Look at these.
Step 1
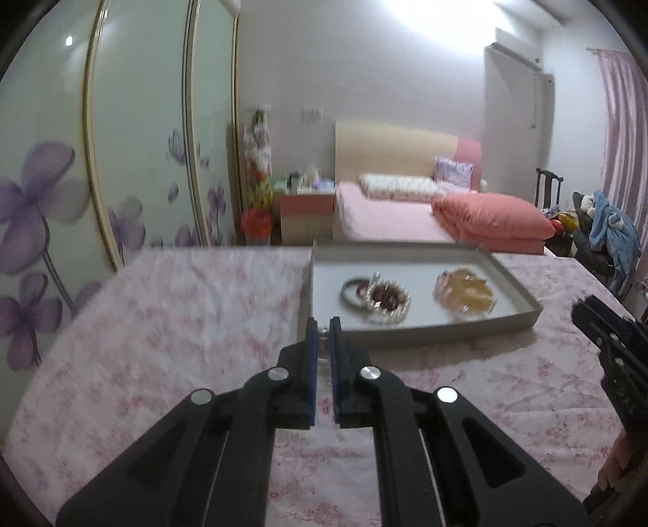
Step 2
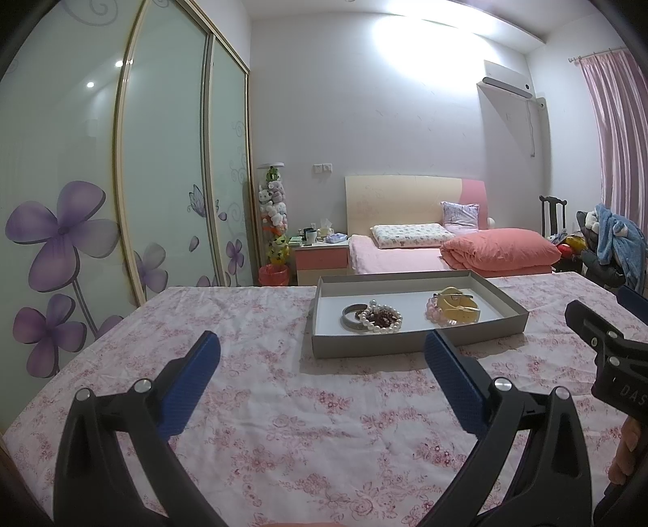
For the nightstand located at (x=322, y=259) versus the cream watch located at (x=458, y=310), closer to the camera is the cream watch.
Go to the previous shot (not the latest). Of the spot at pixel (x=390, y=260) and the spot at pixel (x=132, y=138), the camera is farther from the spot at pixel (x=132, y=138).
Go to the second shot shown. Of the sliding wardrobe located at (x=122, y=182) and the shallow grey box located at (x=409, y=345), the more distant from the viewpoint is the sliding wardrobe.
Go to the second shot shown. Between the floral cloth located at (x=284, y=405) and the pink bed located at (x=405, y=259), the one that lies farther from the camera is the pink bed.
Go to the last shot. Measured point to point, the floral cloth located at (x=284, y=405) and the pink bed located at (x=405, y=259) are 151.2 cm apart.
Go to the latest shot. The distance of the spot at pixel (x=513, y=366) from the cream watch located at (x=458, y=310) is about 11.9 cm.
